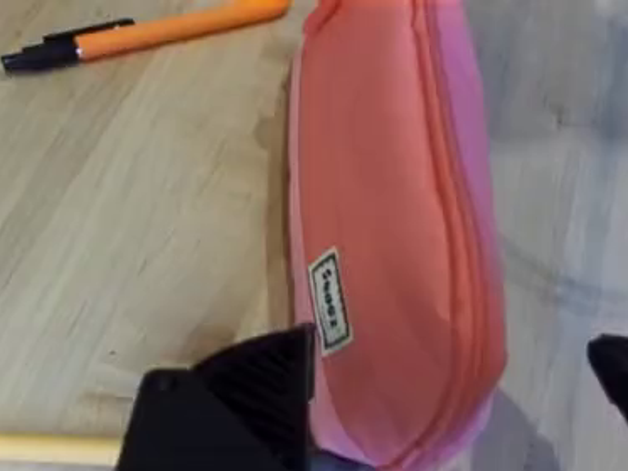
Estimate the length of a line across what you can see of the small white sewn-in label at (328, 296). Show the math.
Actual size ≈ 3.6 cm
Edges: (321, 258), (338, 349)
Size in the image = √((338 − 321)² + (349 − 258)²) = 93 px
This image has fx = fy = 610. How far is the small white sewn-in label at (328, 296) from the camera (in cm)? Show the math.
Distance = focal length × actual size / size in the image = 610 × 3.6 / 93 = 23.6 cm
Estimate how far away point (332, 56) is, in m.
0.244
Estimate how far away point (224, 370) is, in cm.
15.3
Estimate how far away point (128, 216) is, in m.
0.267
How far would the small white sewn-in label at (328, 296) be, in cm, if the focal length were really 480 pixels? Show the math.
Distance = focal length × actual size / size in the image = 480 × 3.6 / 93 = 18.6 cm
